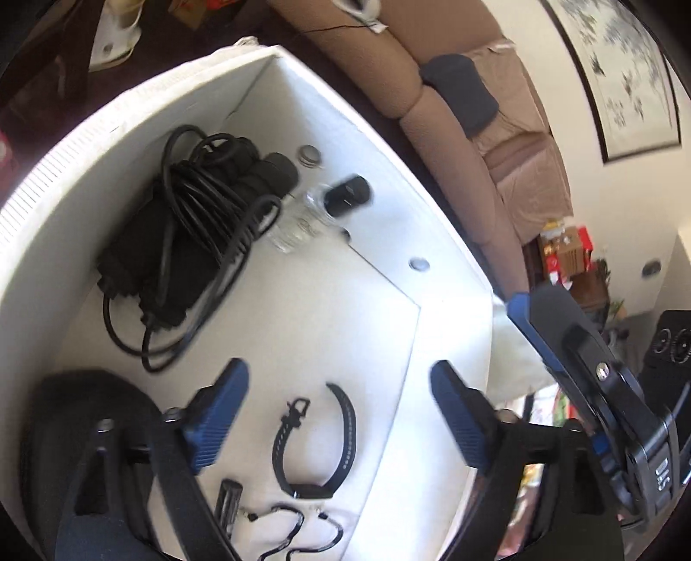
- What depth does the camera see the surface at [158, 283] at?
- Estimated at 4.2 in.
- In this image, which is closer: the black smartwatch at [314, 492] or the spot at [436, 242]?
- Going with the black smartwatch.
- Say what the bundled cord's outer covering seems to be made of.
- Black rubber or plastic
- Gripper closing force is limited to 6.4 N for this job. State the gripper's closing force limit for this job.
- 6.4 N
- Please tell me the depth of the spot at [348, 196] as seen from the camera.
- Its depth is about 5.3 in.
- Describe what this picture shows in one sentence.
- A gripper is held over a white container holding a bundled black cable, a black wristband and other small items, with a brown sofa and a framed picture in the background.
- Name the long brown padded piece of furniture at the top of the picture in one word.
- Sofa
